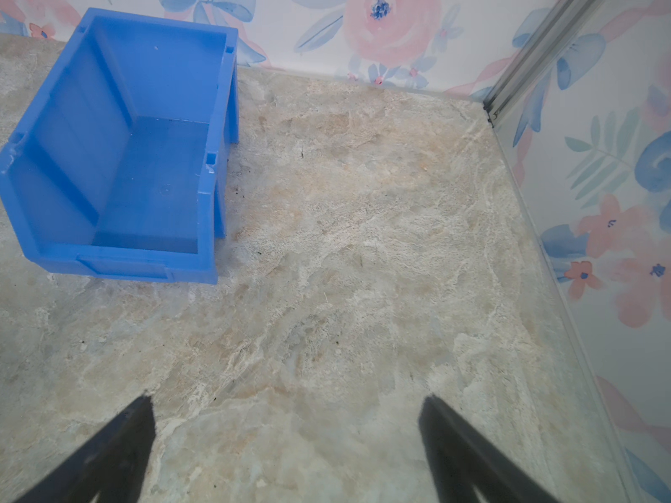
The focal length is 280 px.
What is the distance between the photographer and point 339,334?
298 millimetres

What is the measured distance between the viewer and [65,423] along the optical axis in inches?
8.05

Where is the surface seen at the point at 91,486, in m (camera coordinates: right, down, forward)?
(-0.056, 0.051, 0.058)

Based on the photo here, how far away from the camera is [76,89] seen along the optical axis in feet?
0.76

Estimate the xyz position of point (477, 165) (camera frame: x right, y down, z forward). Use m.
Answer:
(0.211, -0.122, 0.463)

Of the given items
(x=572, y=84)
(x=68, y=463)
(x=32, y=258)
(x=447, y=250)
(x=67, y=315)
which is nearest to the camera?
(x=68, y=463)

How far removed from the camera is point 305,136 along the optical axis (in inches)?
16.02

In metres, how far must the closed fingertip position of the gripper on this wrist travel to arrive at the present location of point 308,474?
0.19

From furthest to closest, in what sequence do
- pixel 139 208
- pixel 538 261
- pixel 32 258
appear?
pixel 538 261
pixel 139 208
pixel 32 258

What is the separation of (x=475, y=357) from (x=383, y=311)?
106mm

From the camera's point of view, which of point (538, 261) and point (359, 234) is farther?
point (538, 261)

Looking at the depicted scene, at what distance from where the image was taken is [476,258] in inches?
15.18

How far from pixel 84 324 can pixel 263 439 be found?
0.20 metres

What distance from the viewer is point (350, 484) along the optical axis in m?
0.25

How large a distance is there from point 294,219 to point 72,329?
0.25 meters

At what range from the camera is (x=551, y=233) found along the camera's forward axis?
0.48 m

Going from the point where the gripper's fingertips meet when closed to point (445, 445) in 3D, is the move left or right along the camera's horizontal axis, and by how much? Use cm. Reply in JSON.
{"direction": "right", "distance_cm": 4.4}

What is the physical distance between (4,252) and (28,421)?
161 mm

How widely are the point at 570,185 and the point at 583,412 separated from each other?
0.944 ft

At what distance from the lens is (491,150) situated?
19.21 inches

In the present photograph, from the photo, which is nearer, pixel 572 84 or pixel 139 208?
pixel 139 208

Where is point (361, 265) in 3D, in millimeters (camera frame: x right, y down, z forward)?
(28, 16, 339)

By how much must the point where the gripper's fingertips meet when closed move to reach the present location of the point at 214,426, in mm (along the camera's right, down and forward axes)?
(-94, 92, 140)

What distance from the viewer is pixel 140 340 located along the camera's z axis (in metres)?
0.24

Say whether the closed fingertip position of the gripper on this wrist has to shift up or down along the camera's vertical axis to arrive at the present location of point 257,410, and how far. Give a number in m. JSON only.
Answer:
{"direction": "down", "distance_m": 0.084}

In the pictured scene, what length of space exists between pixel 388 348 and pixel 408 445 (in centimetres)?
8.1

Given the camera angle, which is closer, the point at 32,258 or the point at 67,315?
the point at 32,258
